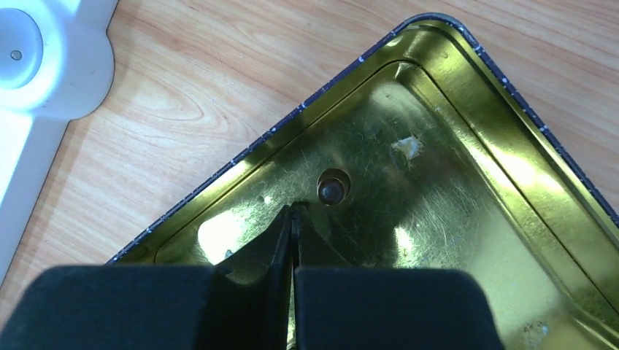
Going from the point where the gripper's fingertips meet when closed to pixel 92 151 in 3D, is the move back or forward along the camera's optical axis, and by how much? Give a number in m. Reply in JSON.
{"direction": "forward", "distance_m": 0.024}

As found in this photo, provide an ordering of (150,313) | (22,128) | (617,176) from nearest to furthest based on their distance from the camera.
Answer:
(150,313)
(617,176)
(22,128)

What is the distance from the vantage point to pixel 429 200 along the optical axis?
14.8 cm

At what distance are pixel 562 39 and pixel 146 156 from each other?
20.5 cm

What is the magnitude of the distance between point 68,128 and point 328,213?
152 mm

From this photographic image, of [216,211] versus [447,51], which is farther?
[216,211]

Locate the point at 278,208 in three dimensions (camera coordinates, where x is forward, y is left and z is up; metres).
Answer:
(0.159, 0.014, -0.018)

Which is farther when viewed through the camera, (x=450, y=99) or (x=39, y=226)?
(x=39, y=226)

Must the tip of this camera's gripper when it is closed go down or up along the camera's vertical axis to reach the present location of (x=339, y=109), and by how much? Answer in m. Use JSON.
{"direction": "up", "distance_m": 0.050}

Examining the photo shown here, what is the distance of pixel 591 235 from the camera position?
13.6cm

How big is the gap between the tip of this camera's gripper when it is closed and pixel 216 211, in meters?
0.043

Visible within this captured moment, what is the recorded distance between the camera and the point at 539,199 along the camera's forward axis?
0.139 metres

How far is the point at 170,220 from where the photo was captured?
0.507 ft

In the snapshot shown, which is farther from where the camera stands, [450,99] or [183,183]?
[183,183]

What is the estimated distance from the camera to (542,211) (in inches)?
5.49

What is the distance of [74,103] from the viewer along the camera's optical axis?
6.20 inches

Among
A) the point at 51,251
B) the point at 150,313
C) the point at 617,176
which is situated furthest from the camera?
the point at 51,251

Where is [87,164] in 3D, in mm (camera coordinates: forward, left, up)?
(174, 122, 5)

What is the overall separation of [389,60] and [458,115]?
0.134ft

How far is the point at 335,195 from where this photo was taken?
15.4cm

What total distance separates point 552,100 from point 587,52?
0.023 m

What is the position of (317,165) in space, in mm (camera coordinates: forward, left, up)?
(154, -5, 4)

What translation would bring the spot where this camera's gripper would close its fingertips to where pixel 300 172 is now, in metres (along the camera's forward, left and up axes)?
(0.006, -0.003, 0.020)

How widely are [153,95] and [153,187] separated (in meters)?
0.049

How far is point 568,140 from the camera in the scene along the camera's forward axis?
0.136 meters

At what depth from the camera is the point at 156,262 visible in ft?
0.558

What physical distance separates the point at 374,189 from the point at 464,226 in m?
0.045
